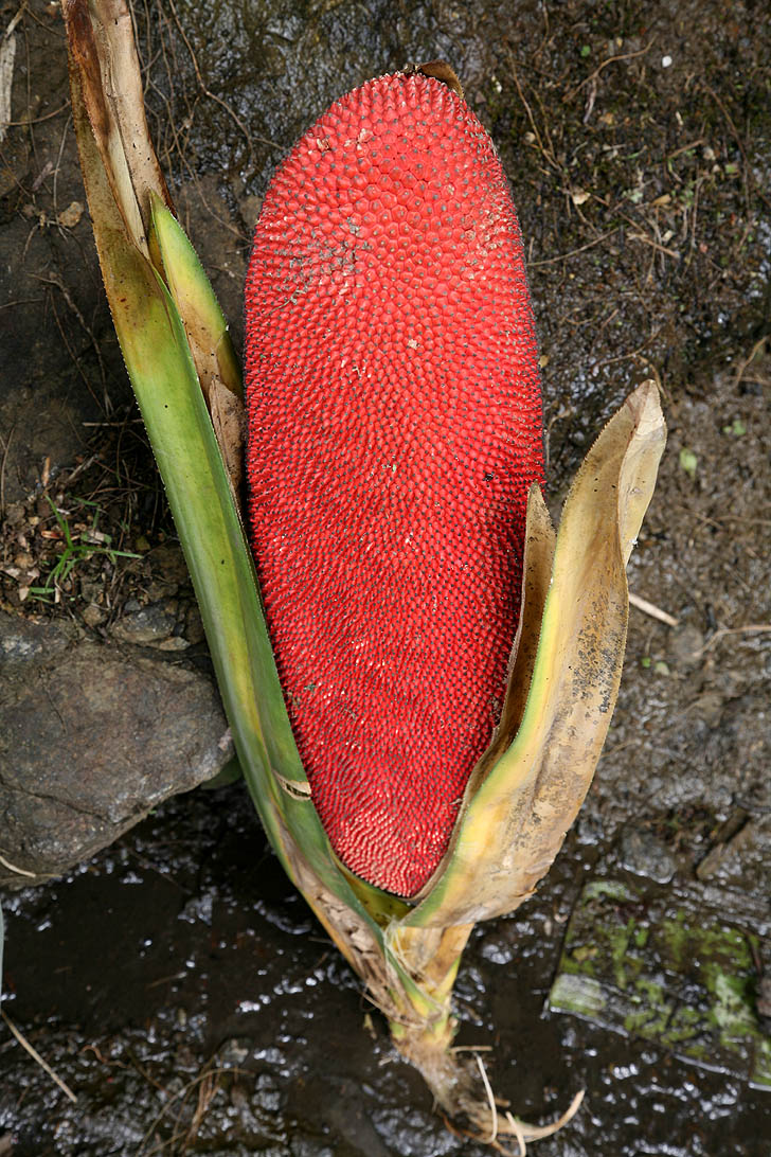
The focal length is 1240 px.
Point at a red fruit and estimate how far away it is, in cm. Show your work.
Location: (391, 462)
Edges: (391, 79), (391, 890)
Span in pixels = 890 - 79 = 811 px
True span ≈ 40.0 cm
Depth = focal length × true span / span in pixels = 1240 × 40.0 / 811 = 61.2 cm
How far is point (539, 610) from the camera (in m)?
0.65
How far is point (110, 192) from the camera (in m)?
0.65
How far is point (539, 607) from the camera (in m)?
0.64
